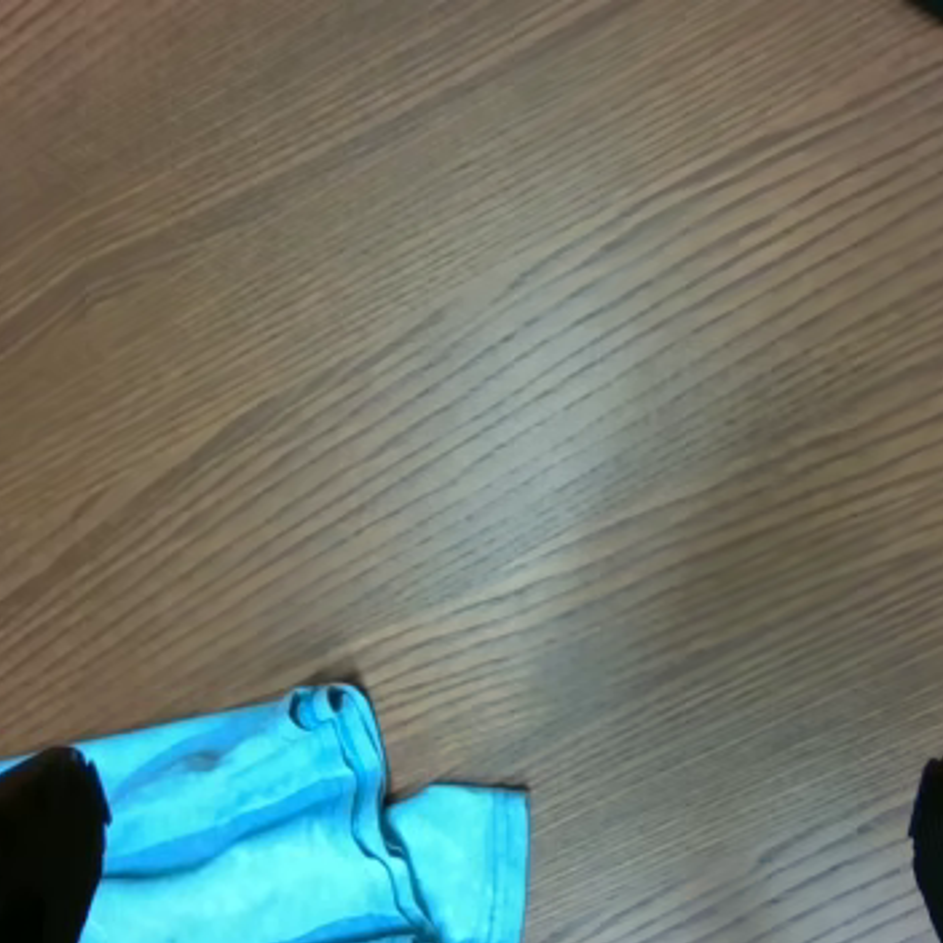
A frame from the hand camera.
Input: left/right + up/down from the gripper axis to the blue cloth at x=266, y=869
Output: left 11.5 centimeters, down 26.5 centimeters
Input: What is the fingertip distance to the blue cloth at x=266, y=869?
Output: 36.4 centimeters
